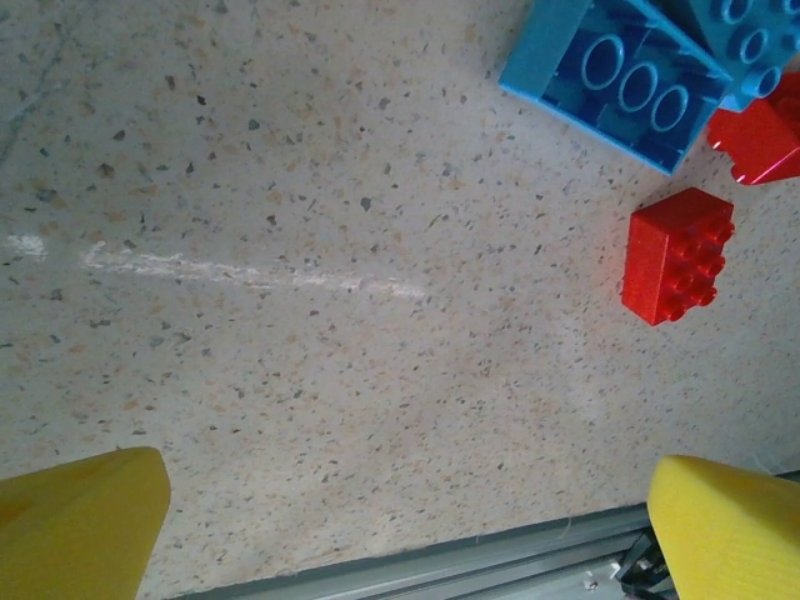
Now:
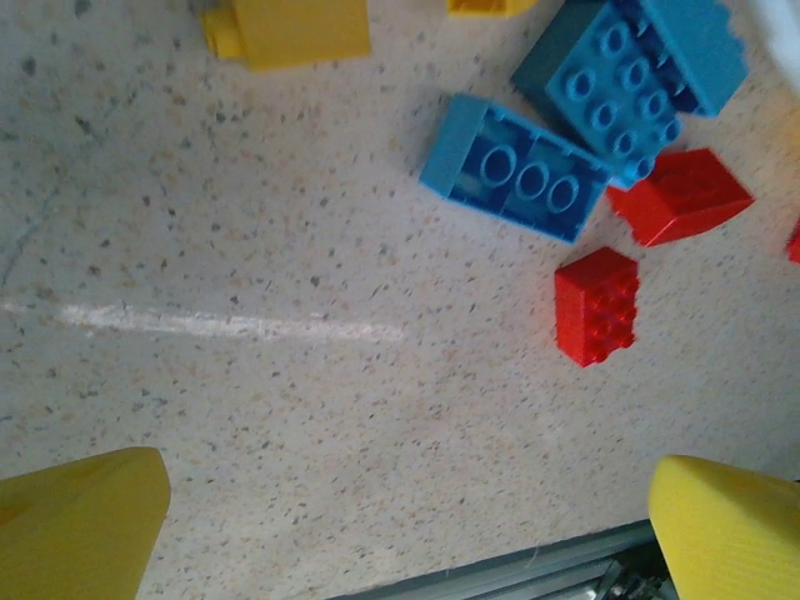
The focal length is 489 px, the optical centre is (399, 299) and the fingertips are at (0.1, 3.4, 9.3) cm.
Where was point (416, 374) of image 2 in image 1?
[468, 323]
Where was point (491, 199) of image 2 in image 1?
[583, 110]
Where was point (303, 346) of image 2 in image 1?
[346, 282]
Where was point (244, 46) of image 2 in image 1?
out of view
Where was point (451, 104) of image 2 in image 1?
out of view
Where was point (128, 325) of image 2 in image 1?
[146, 242]
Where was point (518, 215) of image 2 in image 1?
[612, 133]
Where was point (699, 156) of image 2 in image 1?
out of view
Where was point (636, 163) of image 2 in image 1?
[760, 75]
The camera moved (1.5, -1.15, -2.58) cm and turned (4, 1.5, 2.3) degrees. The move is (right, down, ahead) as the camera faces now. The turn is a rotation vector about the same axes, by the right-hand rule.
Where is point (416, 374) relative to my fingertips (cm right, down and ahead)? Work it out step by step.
Same point in image 1: (468, 323)
Lens distortion: small
With the camera's turn undone = (468, 323) rotated by (-4, -1.5, -2.3) degrees = (457, 355)
Parallax in x = 457 - 416 = 41 px
Pixels from centre = 457 - 399 = 58 px
Depth = (focal length · move right - pixels from centre · move ahead) / parallax = (489 · 1.5 - 58 · (-2.58)) / 41 = (733.5 - (-149.64)) / 41 = 883.14 / 41 = 21.5 cm
Right of the camera = (x - centre x) · depth / focal length = (416 - 399) · 21.5 / 489 = 0.7 cm
Down from the camera = (y - centre y) · depth / focal length = (374 - 299) · 21.5 / 489 = 3.3 cm
Offset = (right, down, depth) - fingertips = (0.7, 3.3, 21.5) - (0.1, 3.4, 9.3) = (0.6, -0.1, 12.2) cm
Between the fingers? no
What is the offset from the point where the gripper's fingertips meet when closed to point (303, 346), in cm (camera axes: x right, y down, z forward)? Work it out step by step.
Same point in image 1: (346, 282)
Lens distortion: small
With the camera's turn undone = (346, 282) rotated by (-4, -1.5, -2.3) degrees = (333, 319)
Parallax in x = 333 - 303 = 30 px
Pixels from centre = 333 - 399 = -66 px
Depth = (focal length · move right - pixels from centre · move ahead) / parallax = (489 · 1.5 - (-66) · (-2.58)) / 30 = (733.5 - 170.28) / 30 = 563.22 / 30 = 18.8 cm
Right of the camera = (x - centre x) · depth / focal length = (303 - 399) · 18.8 / 489 = -3.7 cm
Down from the camera = (y - centre y) · depth / focal length = (346 - 299) · 18.8 / 489 = 1.8 cm
Offset = (right, down, depth) - fingertips = (-3.7, 1.8, 18.8) - (0.1, 3.4, 9.3) = (-3.8, -1.6, 9.5) cm
Between the fingers? no
